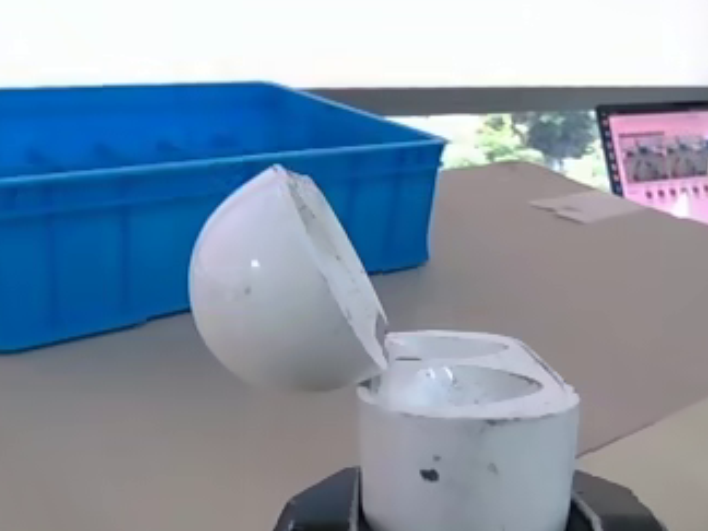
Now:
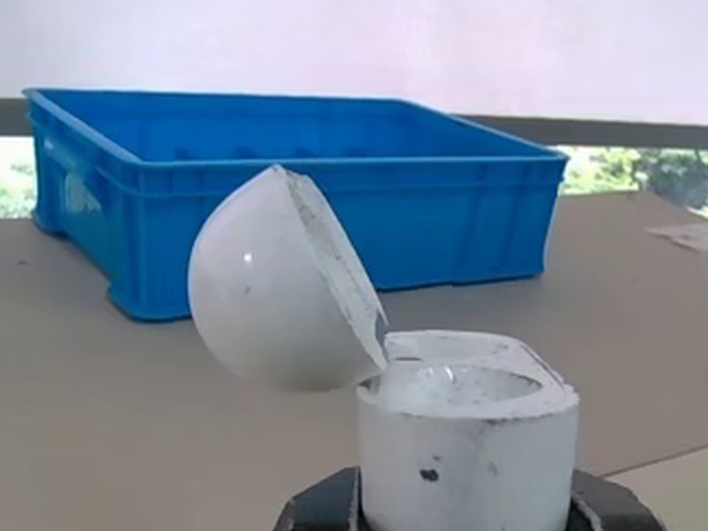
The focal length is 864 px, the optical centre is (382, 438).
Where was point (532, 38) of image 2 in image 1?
[400, 5]
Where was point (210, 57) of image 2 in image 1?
[57, 41]
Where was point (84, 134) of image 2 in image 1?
out of view
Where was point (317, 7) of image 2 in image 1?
out of view
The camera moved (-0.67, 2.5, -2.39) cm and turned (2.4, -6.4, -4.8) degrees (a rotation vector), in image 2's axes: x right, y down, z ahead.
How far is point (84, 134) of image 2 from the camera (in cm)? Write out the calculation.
In image 1: out of view, so can't triangulate
Estimated depth ≈ 45.2 cm
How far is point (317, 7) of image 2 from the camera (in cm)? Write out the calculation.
In image 1: out of view, so can't triangulate
Estimated depth ≈ 79.6 cm
